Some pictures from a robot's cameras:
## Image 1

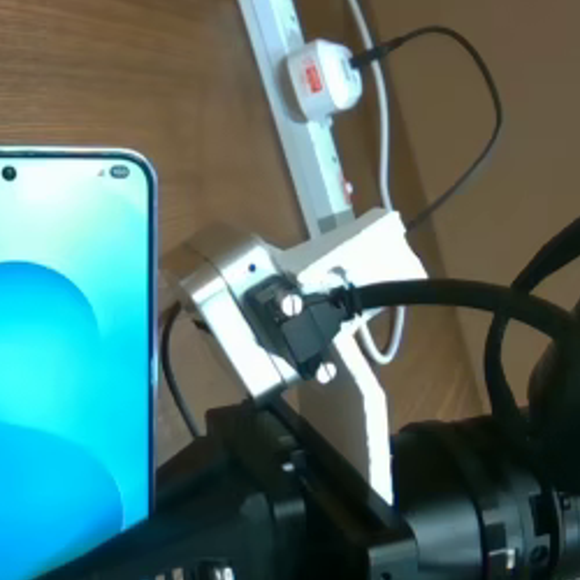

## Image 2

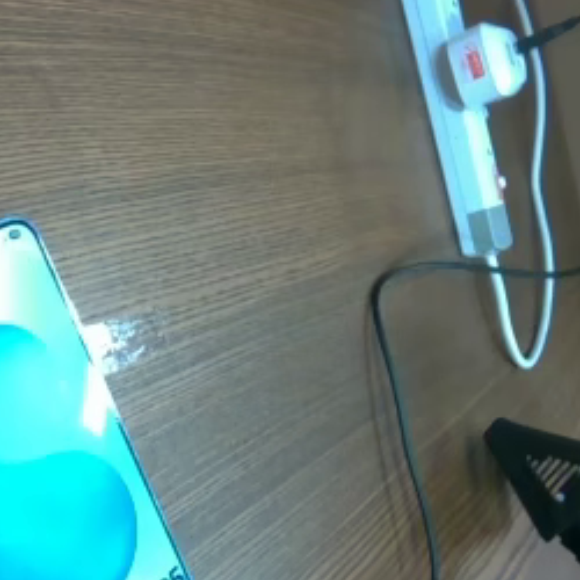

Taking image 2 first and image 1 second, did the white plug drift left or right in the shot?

left

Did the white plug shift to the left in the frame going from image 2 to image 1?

yes

